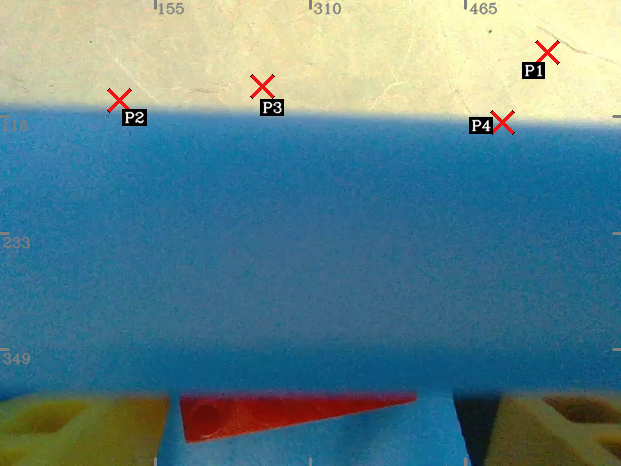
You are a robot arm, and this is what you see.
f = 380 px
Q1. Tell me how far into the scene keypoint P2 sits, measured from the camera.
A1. approx. 12.8 centimetres

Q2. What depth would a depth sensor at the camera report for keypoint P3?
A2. approx. 13.0 centimetres

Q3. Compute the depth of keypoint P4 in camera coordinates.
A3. approx. 13.1 centimetres

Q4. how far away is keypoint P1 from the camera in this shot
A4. approx. 13.5 centimetres

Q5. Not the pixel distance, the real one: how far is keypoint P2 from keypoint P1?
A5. approx. 15.1 centimetres

